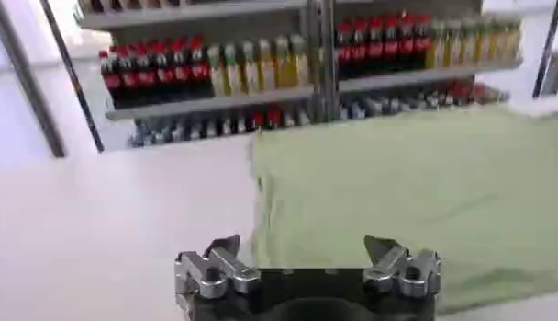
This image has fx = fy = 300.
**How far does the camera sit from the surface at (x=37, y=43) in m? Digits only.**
1.74

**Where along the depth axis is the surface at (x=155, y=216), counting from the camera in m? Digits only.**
0.40

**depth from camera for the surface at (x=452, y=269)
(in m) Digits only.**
0.27

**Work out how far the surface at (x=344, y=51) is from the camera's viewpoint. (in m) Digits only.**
1.31

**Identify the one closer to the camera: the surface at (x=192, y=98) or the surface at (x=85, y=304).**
surface at (x=85, y=304)

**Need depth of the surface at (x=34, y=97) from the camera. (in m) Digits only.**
1.83

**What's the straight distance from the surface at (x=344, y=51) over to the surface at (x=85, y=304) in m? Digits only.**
1.28

